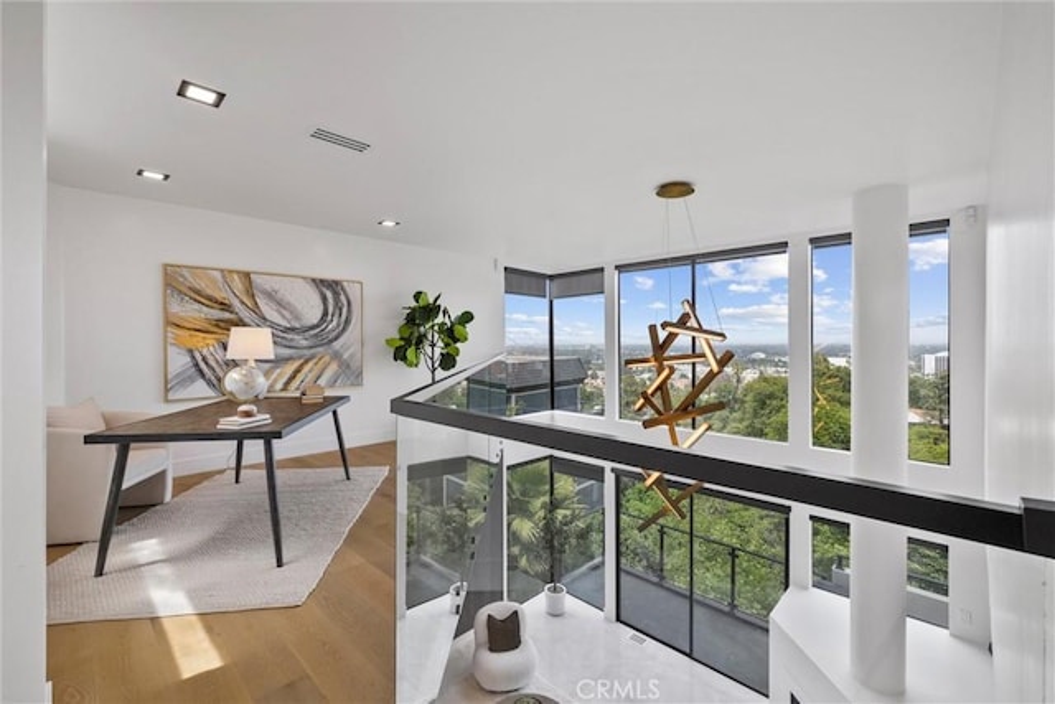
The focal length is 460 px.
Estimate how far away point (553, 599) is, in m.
5.141
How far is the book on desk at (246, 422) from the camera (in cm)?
262.8
